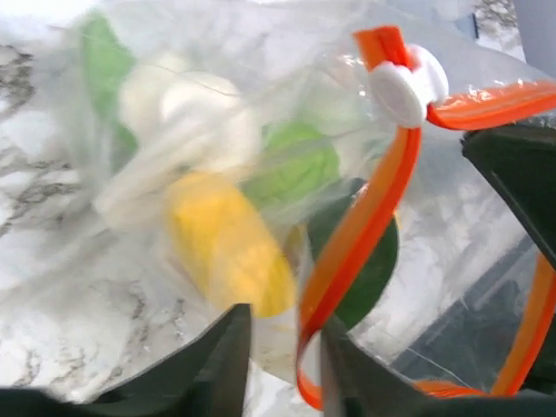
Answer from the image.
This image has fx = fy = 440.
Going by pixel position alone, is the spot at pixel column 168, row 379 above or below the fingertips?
below
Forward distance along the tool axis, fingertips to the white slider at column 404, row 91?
1.3 inches
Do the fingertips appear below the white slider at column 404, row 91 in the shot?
yes
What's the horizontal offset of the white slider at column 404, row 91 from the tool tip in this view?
1.4 inches to the right
